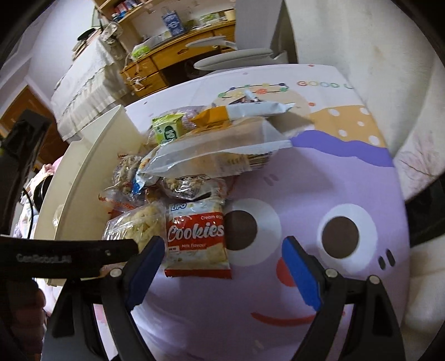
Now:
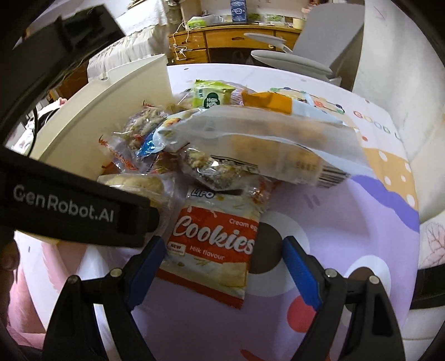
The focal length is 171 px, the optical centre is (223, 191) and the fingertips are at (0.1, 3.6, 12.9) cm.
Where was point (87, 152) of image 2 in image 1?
[92, 209]
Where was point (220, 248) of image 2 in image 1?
[201, 238]
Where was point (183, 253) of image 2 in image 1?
[179, 252]
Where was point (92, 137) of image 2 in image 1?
[92, 198]
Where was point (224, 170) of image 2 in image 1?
[193, 183]
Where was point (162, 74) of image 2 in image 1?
[125, 122]
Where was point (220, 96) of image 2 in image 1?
[174, 126]
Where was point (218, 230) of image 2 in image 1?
[195, 227]
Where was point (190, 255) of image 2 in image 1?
[183, 251]
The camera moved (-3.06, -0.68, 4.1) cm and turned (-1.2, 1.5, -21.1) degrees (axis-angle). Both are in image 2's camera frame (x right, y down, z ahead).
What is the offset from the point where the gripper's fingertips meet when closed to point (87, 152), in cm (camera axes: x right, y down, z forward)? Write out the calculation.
Same point in image 1: (92, 209)
Lens distortion: too large to triangulate
Depth by eye ~ 14.6 cm
Right of the camera ~ -15.7 cm
Down from the camera ~ -4.5 cm
From the fingertips = (right, down, depth) - fingertips = (-15.7, -4.5, 14.6) - (0.1, 3.6, 12.9) = (-15.8, -8.1, 1.7) cm
Is that point where the fingertips would close? no
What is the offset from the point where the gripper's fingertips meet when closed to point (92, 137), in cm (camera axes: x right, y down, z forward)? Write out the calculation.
Same point in image 1: (92, 198)
Lens distortion: too large to triangulate
Depth by eye ~ 14.5 cm
Right of the camera ~ -15.0 cm
Down from the camera ~ -6.2 cm
From the fingertips = (right, down, depth) - fingertips = (-15.0, -6.2, 14.5) - (0.1, 3.6, 12.9) = (-15.1, -9.8, 1.6) cm
Is that point where the fingertips would close? no
